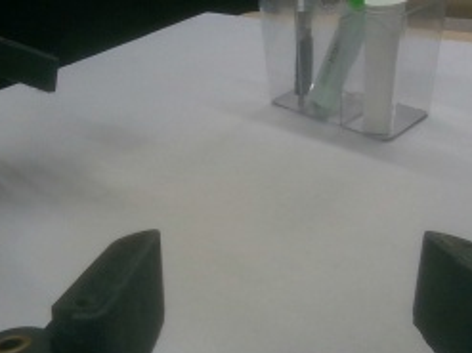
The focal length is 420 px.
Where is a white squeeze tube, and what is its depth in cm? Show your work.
Position in the image: (383, 71)
Opposite edges: (364, 66), (397, 68)
Span in the image = √((397 − 364)² + (68 − 66)²) = 33 px
True span ≈ 2.1 cm
Depth = focal length × true span / span in the image = 420 × 2.1 / 33 = 26.7 cm
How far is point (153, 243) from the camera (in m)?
0.095
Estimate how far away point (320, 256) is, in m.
0.224
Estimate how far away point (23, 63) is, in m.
0.277
